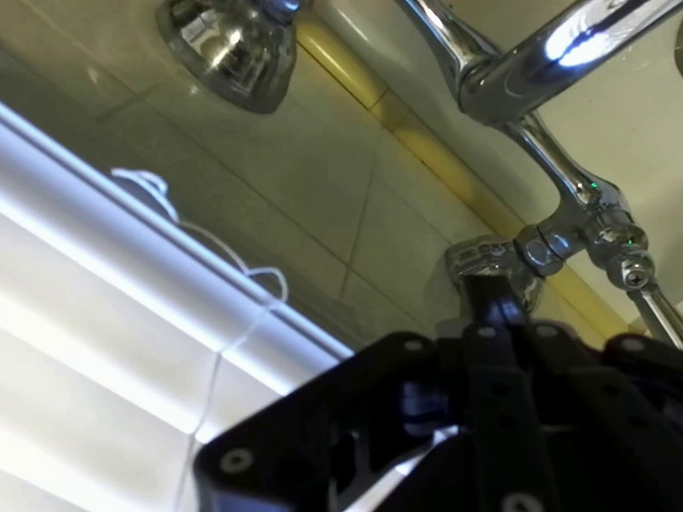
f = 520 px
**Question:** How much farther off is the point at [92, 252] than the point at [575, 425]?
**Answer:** Around 2.2 centimeters.

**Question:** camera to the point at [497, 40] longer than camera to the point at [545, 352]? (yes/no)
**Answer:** Yes.

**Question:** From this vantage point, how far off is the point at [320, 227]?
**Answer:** Around 24.4 centimeters.

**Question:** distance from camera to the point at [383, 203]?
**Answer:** Around 31.3 centimeters.

